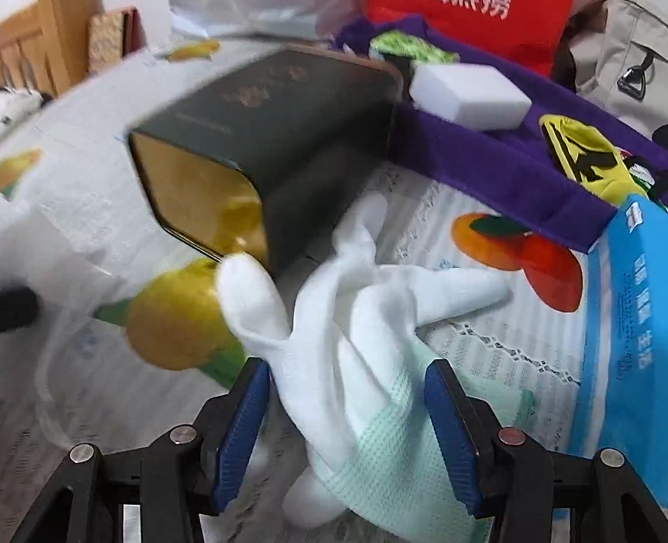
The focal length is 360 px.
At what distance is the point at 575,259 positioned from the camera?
17.6cm

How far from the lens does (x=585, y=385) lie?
12.2cm

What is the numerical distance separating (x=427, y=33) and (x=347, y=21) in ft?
0.352

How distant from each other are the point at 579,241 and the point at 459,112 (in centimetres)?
10.9

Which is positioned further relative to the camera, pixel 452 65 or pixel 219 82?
pixel 452 65

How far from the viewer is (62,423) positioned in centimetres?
10.3

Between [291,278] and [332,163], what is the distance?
0.171ft

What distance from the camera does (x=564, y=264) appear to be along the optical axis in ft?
0.569

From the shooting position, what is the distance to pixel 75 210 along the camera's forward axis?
175mm

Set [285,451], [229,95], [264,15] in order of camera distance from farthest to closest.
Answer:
[264,15] > [229,95] > [285,451]

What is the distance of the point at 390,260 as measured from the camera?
0.543 ft

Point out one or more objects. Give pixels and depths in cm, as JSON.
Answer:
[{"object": "white glove", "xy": [369, 345], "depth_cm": 11.0}, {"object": "dark tin", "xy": [277, 137], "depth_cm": 11.5}]

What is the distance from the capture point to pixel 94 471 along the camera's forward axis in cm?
5.5

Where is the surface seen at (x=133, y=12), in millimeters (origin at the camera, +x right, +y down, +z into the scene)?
(-441, -560, 528)

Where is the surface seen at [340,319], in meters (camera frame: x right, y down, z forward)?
(0.002, 0.015, 0.115)

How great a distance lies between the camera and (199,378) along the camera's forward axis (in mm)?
124

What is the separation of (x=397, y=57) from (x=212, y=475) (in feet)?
1.016

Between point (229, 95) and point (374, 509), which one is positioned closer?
point (374, 509)
